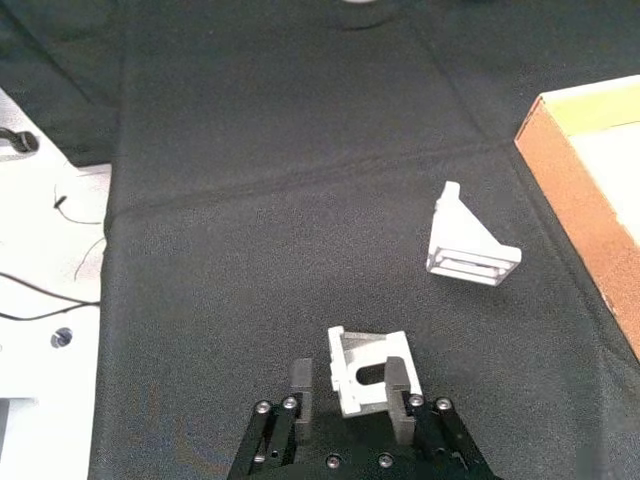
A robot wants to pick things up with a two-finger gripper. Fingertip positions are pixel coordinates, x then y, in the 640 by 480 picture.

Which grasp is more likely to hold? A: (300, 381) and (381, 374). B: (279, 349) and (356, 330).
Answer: A

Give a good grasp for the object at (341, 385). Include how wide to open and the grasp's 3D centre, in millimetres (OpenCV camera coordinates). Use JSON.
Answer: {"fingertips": [[307, 385], [369, 373]], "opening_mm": 30, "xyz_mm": [9, 65, 185]}

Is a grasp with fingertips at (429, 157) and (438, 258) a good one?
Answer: No

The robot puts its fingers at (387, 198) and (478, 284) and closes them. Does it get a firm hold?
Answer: No

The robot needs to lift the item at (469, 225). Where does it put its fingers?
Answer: [[410, 212], [526, 281]]

